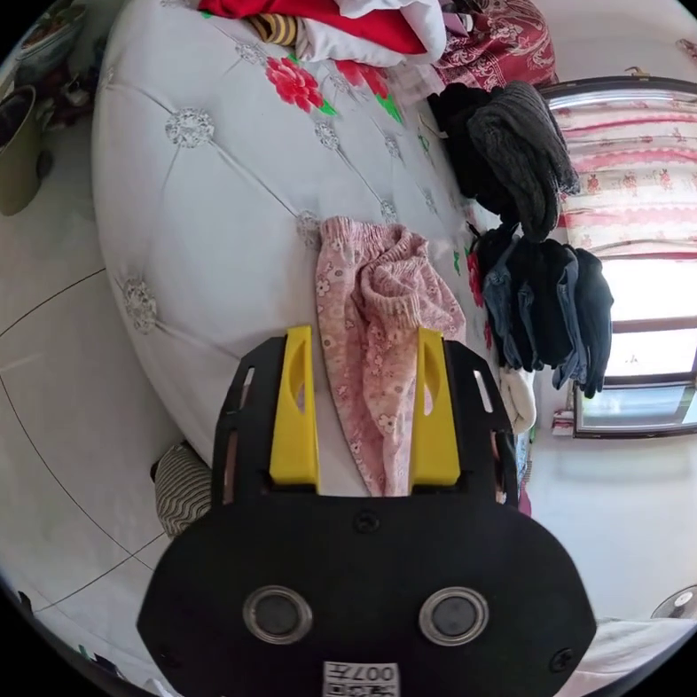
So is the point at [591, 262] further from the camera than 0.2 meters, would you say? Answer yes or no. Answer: yes
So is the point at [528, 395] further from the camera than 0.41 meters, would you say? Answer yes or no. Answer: yes
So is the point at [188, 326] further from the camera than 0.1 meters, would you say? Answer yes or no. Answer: yes
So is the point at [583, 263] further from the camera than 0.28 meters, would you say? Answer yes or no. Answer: yes
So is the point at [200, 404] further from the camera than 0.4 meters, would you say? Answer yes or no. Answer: no
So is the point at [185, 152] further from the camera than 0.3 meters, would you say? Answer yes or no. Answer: no
